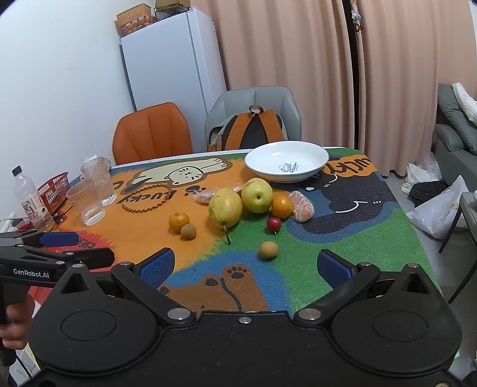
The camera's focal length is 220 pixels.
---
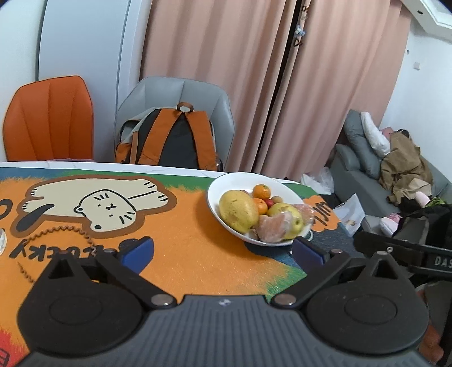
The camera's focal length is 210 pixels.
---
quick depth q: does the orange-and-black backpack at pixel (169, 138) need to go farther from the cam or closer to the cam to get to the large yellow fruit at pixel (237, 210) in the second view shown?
closer

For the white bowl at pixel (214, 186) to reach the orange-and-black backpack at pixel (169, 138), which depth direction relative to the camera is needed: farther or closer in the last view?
farther

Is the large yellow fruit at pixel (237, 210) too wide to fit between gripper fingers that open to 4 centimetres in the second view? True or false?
true

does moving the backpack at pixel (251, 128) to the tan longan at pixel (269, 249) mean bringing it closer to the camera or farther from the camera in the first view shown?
closer

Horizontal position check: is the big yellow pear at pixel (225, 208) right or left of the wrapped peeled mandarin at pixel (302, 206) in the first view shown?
left

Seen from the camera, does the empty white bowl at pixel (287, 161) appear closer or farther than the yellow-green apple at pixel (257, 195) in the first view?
farther

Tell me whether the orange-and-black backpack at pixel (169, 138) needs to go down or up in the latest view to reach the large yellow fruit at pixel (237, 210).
down

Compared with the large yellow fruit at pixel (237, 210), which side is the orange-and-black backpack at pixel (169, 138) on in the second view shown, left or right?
left

